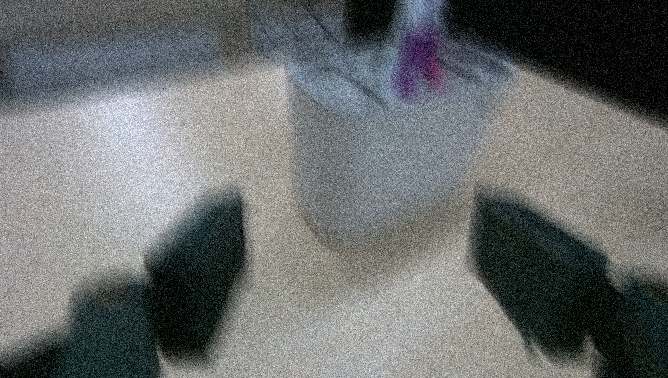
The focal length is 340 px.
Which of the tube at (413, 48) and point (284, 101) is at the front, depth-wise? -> The tube at (413, 48)
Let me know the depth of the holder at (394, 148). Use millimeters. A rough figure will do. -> 199 mm
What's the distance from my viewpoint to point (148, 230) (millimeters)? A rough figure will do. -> 247 mm
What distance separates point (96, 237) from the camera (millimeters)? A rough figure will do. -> 239 mm
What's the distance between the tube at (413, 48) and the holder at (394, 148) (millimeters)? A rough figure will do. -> 75 mm
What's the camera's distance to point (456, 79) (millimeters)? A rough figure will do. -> 234 mm
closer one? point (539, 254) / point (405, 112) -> Point (539, 254)
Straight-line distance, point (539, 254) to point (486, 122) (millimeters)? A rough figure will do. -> 189 mm
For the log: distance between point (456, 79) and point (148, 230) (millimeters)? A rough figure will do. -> 243 mm
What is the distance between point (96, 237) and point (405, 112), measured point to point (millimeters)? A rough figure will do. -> 226 mm
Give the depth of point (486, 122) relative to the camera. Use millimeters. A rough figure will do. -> 241 mm
